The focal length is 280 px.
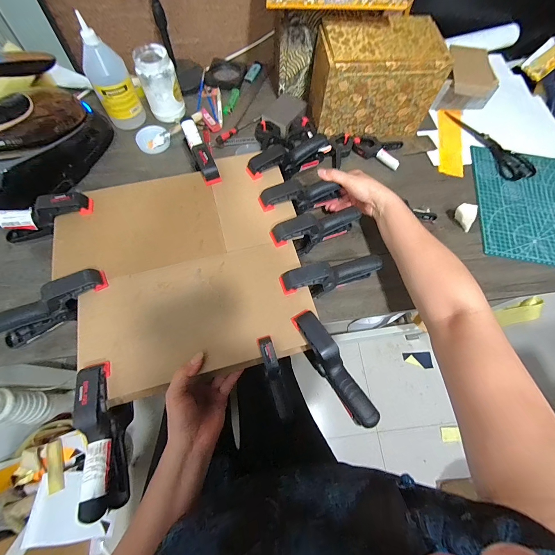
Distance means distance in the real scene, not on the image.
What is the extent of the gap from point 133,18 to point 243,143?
0.392m

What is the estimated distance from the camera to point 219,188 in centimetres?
48.5

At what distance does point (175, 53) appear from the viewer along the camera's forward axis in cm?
68.8

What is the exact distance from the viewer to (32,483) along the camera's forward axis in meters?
0.713

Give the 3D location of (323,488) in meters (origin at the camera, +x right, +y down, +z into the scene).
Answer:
(0.047, 0.215, 0.281)

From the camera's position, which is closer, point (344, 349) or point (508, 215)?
point (508, 215)

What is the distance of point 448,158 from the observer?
0.638 m

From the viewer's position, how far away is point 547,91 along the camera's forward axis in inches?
33.83

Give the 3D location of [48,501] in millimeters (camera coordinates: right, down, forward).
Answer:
(-596, 583, 719)

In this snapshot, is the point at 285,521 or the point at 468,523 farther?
the point at 285,521

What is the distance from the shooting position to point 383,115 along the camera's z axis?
60.2 cm

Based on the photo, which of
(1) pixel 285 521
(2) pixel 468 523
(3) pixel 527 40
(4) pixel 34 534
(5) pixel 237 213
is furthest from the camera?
(3) pixel 527 40

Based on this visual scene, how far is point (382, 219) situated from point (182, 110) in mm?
526

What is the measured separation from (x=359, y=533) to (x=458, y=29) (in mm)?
1432

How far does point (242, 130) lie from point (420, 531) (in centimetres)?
71.0

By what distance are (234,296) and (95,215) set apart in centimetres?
27.8

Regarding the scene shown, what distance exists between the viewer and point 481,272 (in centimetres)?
53.6

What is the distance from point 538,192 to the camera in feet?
2.002

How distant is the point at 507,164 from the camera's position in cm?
62.8

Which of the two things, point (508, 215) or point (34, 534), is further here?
point (34, 534)

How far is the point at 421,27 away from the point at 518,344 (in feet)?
4.328

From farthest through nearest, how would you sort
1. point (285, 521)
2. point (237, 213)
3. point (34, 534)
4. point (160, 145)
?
point (34, 534) > point (160, 145) > point (237, 213) > point (285, 521)

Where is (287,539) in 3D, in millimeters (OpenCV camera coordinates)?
(8, 214, 225)
